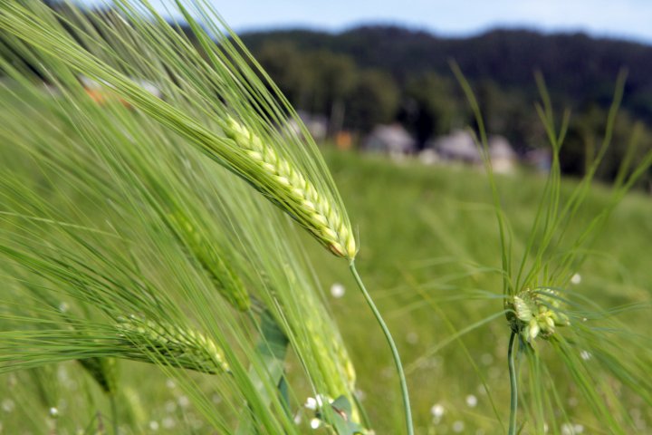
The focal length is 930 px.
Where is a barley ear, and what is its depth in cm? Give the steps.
Location: (292, 190)
Edges: (225, 121), (354, 257)
Span in pixels = √((354 − 225)² + (257 − 121)²) = 187 px
Actual span ≈ 7.9 cm
Depth = focal length × actual span / span in pixels = 930 × 7.9 / 187 = 39.3 cm
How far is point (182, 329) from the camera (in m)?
0.409
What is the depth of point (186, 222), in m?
0.433
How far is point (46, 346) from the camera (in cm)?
39.9
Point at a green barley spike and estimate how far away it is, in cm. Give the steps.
Location: (171, 345)
Edges: (117, 328), (227, 363)
Span in pixels = √((227 − 117)² + (363 − 328)²) = 115 px
Actual span ≈ 5.1 cm
Depth = focal length × actual span / span in pixels = 930 × 5.1 / 115 = 41.2 cm
